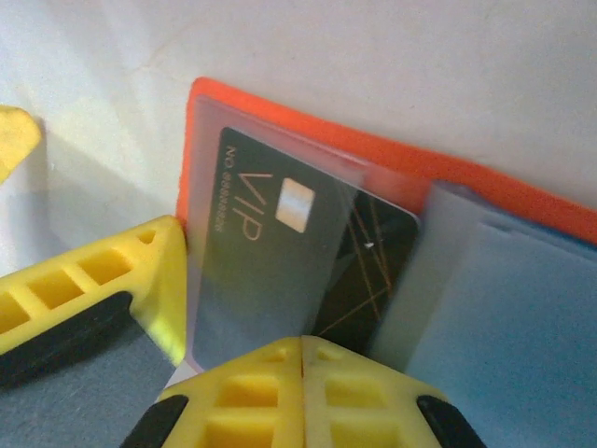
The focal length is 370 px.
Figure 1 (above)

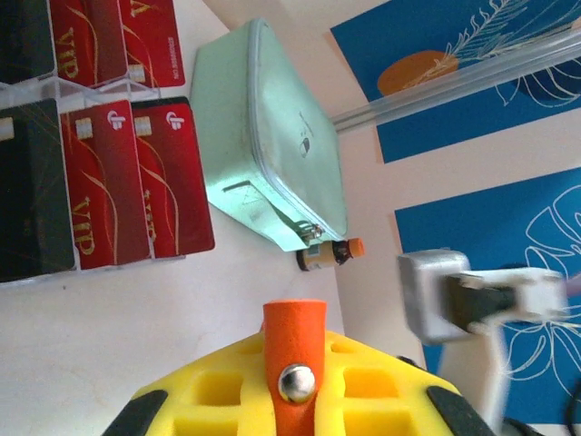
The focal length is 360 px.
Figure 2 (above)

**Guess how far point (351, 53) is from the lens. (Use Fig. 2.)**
65.2 cm

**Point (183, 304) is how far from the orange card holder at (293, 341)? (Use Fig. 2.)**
28.3 cm

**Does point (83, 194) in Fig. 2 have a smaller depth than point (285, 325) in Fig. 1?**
No

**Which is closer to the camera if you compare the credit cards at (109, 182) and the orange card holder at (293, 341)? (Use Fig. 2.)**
The orange card holder

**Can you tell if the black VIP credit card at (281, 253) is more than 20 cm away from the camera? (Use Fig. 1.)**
No

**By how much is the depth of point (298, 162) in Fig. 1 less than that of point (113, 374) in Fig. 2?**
15.6 cm

